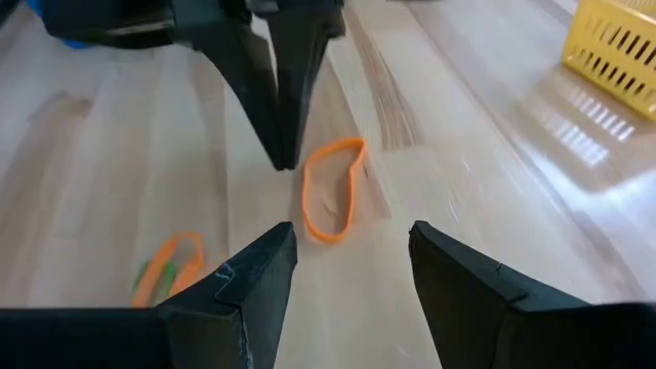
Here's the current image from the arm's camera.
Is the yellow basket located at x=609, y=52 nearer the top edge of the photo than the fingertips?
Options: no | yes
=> yes
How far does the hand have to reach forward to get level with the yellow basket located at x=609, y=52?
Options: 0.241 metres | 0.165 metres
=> 0.165 metres
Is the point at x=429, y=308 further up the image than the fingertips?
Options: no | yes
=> no
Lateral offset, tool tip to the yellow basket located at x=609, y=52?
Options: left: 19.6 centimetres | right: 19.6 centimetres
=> right: 19.6 centimetres
